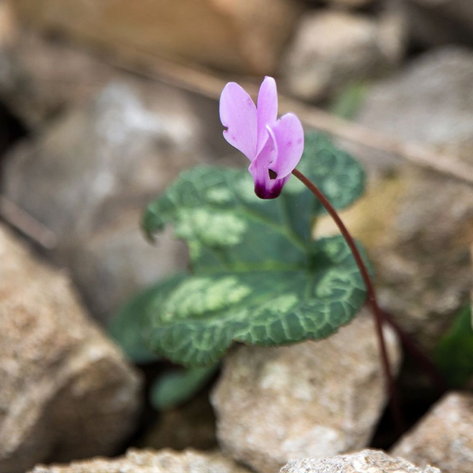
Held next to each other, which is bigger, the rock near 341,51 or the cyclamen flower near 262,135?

The rock.

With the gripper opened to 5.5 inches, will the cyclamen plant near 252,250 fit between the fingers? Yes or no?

Yes.

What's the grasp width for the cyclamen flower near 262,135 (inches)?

0.6 inches.

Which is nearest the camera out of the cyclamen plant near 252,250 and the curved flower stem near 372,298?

The curved flower stem.

